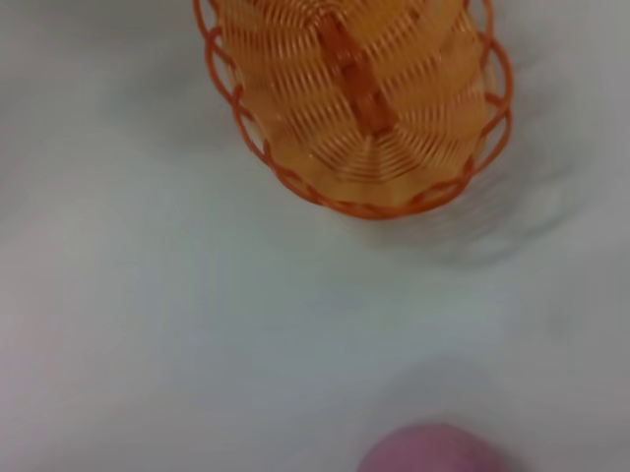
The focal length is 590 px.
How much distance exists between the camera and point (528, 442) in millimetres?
248

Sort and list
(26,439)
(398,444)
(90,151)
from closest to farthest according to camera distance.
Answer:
(398,444) < (26,439) < (90,151)

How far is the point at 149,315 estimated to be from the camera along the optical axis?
284 mm

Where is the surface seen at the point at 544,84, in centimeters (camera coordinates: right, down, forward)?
(10.8, -7.4, 29.0)

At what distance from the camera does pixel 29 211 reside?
307 millimetres

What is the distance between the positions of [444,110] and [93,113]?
183mm

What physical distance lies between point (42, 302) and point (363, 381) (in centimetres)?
16.0

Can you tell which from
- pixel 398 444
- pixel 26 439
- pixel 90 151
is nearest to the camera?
pixel 398 444

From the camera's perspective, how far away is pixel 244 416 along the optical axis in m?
0.27

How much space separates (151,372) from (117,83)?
0.15 m

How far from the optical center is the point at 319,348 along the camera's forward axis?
270mm

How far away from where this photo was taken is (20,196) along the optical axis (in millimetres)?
311

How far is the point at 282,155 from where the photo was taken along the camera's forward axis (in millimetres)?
267

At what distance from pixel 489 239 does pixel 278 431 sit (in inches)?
5.04

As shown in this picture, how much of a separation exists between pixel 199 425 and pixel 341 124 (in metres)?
0.15

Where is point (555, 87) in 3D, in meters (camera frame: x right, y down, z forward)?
(0.113, -0.072, 0.289)

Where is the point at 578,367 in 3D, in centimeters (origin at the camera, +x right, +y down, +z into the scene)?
(10.8, 5.5, 25.3)

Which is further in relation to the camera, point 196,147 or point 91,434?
point 196,147

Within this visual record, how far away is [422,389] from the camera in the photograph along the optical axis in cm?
25.9

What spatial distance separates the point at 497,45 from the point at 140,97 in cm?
18.2

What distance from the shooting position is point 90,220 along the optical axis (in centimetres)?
30.2

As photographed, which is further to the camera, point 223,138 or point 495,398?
point 223,138
